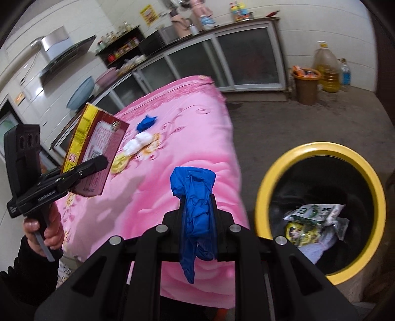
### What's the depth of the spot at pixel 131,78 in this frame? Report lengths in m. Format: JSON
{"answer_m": 1.714}

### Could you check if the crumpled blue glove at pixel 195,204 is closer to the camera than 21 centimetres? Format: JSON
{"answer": true}

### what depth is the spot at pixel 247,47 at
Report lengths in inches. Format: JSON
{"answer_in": 34.7}

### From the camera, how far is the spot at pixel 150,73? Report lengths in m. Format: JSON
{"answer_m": 1.593}

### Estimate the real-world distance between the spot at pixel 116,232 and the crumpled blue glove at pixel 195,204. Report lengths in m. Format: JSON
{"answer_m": 0.232}

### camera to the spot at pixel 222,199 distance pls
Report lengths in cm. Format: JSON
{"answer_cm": 22.1}

